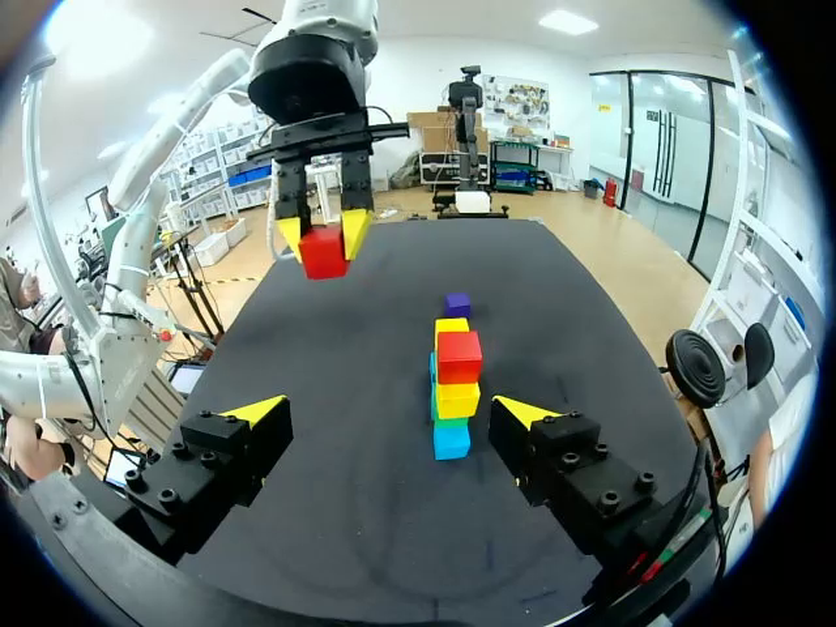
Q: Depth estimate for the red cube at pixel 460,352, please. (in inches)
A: About 7.6 inches.
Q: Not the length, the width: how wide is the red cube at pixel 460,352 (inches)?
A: 1.2 inches
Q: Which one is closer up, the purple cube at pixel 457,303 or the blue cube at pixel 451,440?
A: The blue cube.
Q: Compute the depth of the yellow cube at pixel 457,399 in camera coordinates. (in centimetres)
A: Roughly 19.6 centimetres.
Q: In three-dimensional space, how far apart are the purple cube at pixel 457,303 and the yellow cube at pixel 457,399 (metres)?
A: That's roughly 0.199 metres.
